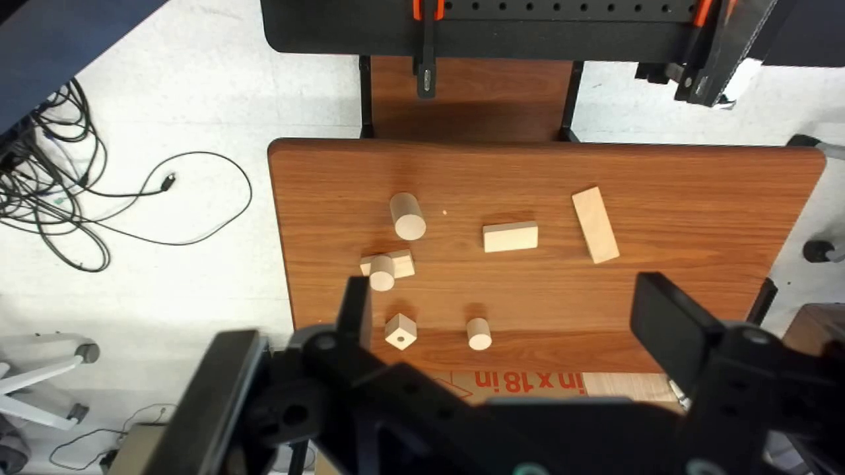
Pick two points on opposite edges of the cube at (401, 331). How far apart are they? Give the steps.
True size ≈ 4.3 cm
Edges: (387, 323), (415, 340)
Apparent size = √((415 - 387)² + (340 - 323)²) = 33 px
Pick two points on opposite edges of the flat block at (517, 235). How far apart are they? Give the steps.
True size ≈ 6.1 cm
Edges: (483, 239), (537, 234)
Apparent size = √((537 - 483)² + (239 - 234)²) = 54 px
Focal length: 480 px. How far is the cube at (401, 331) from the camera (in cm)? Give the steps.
Distance from the camera = focal length · true size / apparent size = 480 · 4.3 / 33 = 62.5 cm
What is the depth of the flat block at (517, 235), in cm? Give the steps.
Distance from the camera = focal length · true size / apparent size = 480 · 6.1 / 54 = 54.2 cm
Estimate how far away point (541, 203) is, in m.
0.549
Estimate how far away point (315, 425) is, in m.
0.114
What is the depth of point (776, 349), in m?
0.112
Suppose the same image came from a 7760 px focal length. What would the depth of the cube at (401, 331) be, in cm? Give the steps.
Distance from the camera = focal length · true size / apparent size = 7760 · 4.3 / 33 = 1011.2 cm
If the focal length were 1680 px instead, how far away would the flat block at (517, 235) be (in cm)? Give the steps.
Distance from the camera = focal length · true size / apparent size = 1680 · 6.1 / 54 = 189.8 cm
